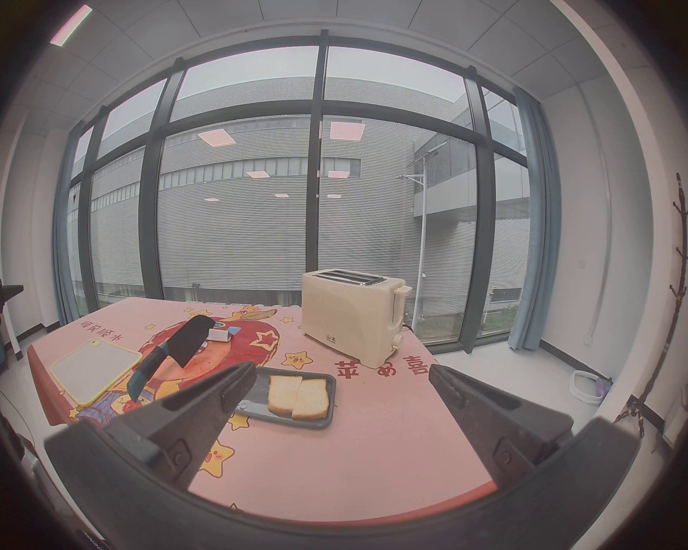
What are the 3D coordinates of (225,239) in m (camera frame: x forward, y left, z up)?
(1.269, 0.893, 0.281)

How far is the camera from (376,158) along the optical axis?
1194 mm

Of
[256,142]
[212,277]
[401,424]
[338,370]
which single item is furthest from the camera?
[212,277]

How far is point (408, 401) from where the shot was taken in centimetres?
26.0

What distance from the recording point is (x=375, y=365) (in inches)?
13.57

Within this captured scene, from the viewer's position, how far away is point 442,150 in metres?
1.206

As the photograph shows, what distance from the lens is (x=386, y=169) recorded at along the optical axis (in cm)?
121.4

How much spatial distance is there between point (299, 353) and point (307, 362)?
0.133 feet

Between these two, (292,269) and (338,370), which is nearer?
(338,370)

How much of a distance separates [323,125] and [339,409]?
61.36 inches

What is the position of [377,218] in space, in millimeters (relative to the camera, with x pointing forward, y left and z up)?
(1277, -246, 413)

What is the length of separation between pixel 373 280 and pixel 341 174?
3.536ft

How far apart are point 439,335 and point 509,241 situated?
1.107 m

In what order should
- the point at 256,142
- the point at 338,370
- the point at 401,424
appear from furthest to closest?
1. the point at 256,142
2. the point at 338,370
3. the point at 401,424

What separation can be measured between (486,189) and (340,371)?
5.725ft

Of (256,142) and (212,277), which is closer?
(256,142)

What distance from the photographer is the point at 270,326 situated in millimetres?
506

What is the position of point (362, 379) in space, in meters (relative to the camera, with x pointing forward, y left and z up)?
(0.317, -0.036, -0.189)

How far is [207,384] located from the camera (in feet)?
0.204

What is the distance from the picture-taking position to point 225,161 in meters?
1.140

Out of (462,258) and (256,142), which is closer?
(256,142)

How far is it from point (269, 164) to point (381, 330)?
1.392 m

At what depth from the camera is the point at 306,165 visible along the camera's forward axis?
1.212m
